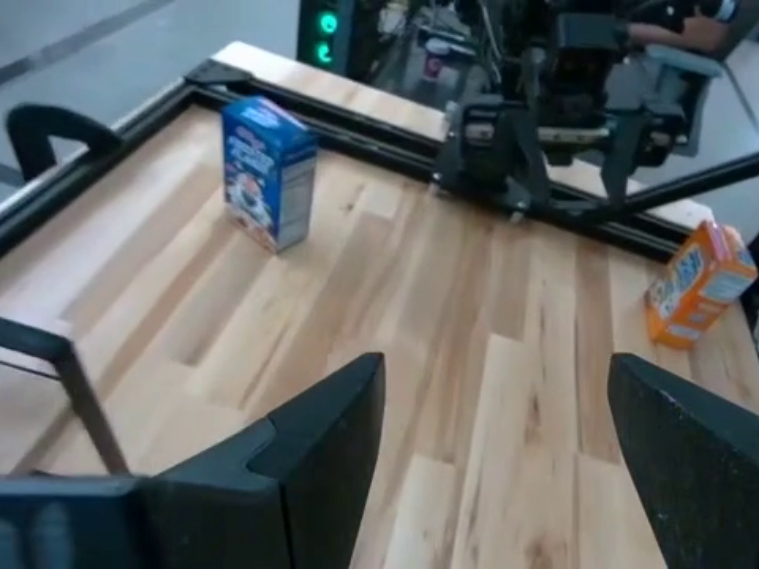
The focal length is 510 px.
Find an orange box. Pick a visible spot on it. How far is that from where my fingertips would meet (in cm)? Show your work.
Where the fingertips would meet: pixel (504, 378), depth: about 11.0 cm
Orange box: pixel (709, 275), depth: about 48.9 cm
Ahead = object depth - fingertip depth = 48.9 - 11.0 = 37.9 cm
Right of the fingertips: about 23.1 cm
Down from the fingertips: about -3.2 cm
Total distance = sqrt(ahead^2 + right^2 + down^2) = sqrt(37.9^2 + 23.1^2 + (-3.2)^2) = 44.5 cm
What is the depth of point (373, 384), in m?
0.092
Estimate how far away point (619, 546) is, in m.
0.393
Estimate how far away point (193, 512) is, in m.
0.042
